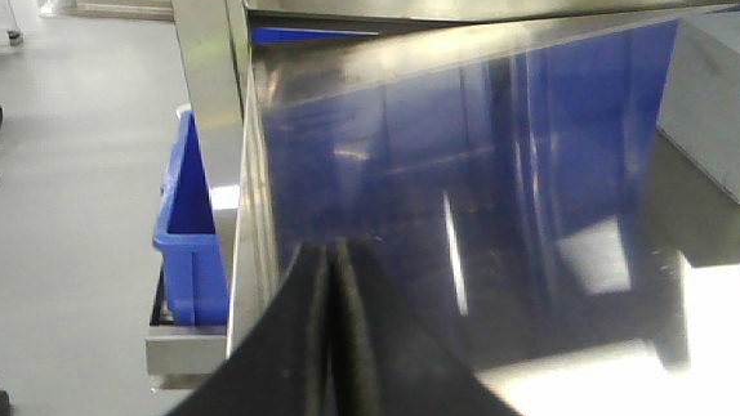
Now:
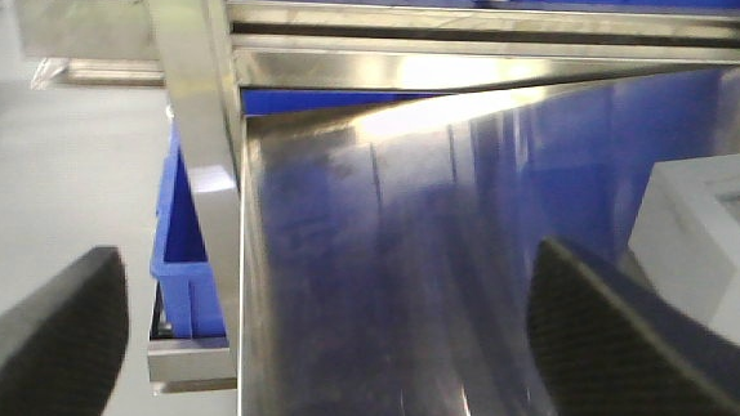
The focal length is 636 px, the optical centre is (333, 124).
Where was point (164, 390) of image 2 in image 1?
[163, 386]
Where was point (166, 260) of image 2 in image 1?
[170, 232]
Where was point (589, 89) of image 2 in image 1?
[604, 21]
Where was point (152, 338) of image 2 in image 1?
[153, 323]
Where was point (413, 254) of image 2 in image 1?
[425, 136]
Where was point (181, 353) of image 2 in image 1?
[182, 339]
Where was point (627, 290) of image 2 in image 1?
on the gripper
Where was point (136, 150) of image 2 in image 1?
[145, 179]
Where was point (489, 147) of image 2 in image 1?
[503, 61]
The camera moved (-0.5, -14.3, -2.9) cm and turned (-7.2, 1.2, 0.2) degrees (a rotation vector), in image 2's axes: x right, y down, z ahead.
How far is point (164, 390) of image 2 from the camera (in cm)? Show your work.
Same point in image 1: (163, 386)
Lens distortion: small
Corrected for the turn = (163, 386) rotated by (7.2, -1.2, -0.2) degrees = (157, 298)
Shift in y = 298 - 390 = -92 px
Pixels from centre = 298 - 124 = 174 px
Depth = (focal length * move down - pixels from centre * move ahead) / shift = (636 * (-14.3) - 174 * (-2.9)) / (-92) = (-9094.8 - (-504.6)) / (-92) = -8590.2 / (-92) = 93.4 cm
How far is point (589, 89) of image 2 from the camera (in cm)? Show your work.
Same point in image 1: (604, 21)
Lens distortion: small
Corrected for the turn = (604, 21) rotated by (7.2, -1.2, -0.2) degrees = (595, -63)
Shift in y = -63 - 89 = -152 px
Pixels from centre = -63 - 124 = -187 px
Depth = (focal length * move down - pixels from centre * move ahead) / shift = (636 * (-14.3) - (-187) * (-2.9)) / (-152) = (-9094.8 - 542.3) / (-152) = -9637.1 / (-152) = 63.4 cm
